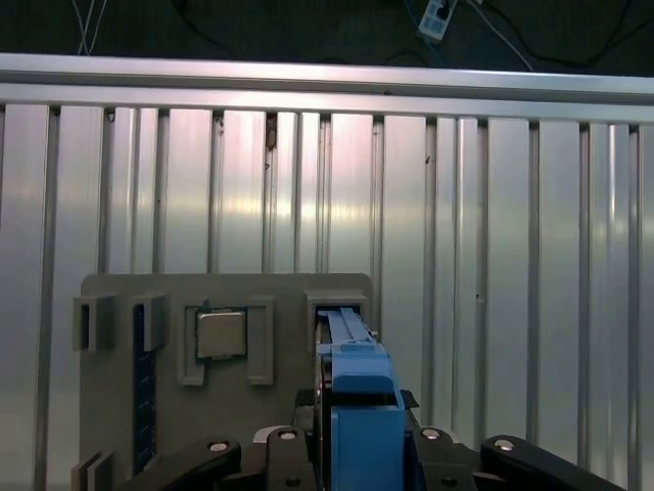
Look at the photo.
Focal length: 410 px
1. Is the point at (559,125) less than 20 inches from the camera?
Yes.
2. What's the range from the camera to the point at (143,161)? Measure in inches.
11.7 inches.
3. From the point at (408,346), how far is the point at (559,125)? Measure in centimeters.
20.5 centimeters.
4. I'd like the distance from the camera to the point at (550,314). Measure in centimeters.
30.3 centimeters.
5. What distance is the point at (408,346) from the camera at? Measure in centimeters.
29.8 centimeters.
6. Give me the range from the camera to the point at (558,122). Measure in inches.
12.2 inches.
